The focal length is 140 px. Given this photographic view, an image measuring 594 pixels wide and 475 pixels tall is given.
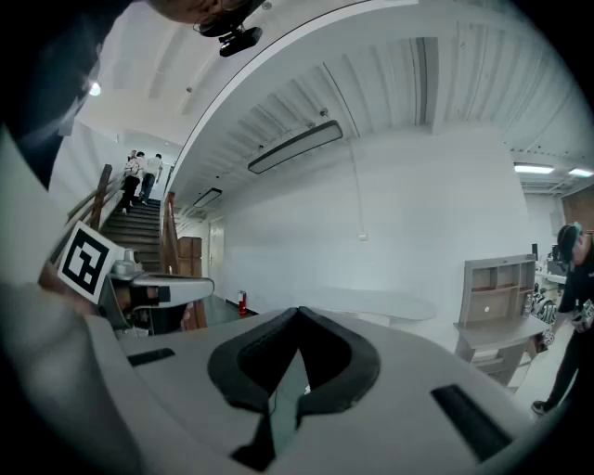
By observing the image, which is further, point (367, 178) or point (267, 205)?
point (267, 205)

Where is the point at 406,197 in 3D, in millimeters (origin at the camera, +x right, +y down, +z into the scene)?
(1105, -394, 1202)

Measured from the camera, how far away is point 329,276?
5.316ft

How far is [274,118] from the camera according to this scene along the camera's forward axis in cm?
130.5

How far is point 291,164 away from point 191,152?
1.49 metres

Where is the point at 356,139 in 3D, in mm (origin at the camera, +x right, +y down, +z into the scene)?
(768, -1254, 1544)

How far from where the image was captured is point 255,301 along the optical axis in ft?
7.68

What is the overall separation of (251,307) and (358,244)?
2212 mm

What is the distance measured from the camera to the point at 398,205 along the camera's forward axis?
1.25m

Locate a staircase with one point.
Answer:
[138,222]

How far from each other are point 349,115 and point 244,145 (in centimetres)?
139.7

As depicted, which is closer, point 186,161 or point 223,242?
point 186,161

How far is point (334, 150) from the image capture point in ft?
5.63

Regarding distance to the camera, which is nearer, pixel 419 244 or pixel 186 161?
pixel 419 244

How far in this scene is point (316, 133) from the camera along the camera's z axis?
1.14 m

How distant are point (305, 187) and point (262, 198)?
92.5cm

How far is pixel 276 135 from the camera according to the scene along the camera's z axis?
1605mm

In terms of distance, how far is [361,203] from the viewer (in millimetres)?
1476
